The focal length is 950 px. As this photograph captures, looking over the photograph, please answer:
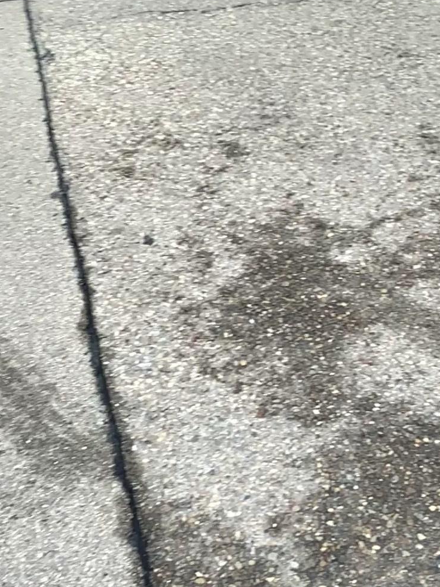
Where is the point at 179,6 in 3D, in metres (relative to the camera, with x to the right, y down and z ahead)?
(-0.17, -1.19, 4.00)

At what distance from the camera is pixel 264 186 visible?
2.78 meters

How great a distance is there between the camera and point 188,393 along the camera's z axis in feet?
6.89

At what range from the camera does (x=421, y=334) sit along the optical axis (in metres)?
2.17

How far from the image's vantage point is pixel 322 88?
3.27 meters

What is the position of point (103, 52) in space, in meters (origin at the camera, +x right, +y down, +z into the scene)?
(-0.44, -0.92, 3.69)

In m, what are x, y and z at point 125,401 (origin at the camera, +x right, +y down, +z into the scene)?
(-0.21, 0.24, 2.10)

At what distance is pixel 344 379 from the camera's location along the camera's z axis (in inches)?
82.0

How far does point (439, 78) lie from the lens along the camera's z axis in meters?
3.25

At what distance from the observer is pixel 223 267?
2471mm

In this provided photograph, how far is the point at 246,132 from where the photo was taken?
10.0 ft

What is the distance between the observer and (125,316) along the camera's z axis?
7.69ft
